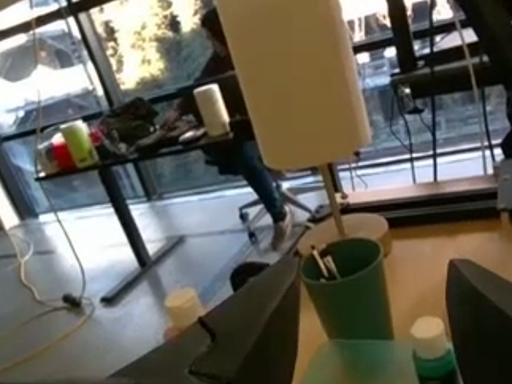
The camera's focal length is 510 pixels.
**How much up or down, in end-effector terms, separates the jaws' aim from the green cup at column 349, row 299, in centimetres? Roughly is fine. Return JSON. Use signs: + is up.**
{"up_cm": -20}

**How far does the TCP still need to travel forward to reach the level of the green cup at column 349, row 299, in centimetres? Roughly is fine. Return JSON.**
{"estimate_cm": 32}

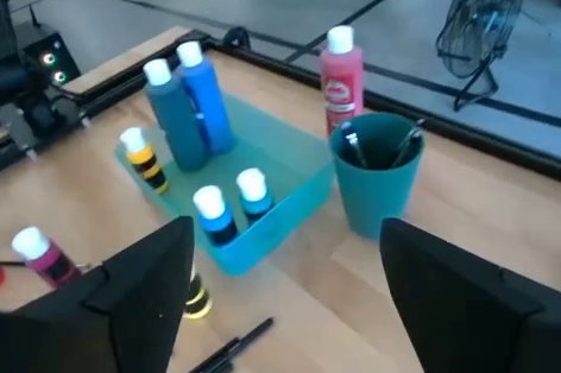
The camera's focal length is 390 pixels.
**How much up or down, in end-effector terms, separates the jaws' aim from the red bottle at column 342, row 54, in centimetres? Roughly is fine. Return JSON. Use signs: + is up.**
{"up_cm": 2}

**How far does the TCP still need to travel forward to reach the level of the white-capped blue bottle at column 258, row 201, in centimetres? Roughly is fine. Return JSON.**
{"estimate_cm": 27}

